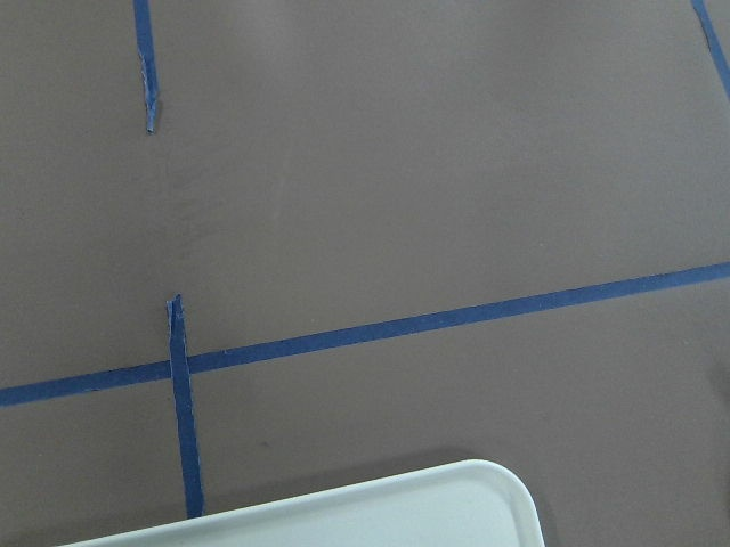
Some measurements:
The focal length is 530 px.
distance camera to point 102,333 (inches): 11.9
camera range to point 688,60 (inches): 15.0
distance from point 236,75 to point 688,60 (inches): 12.6
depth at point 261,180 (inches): 13.1
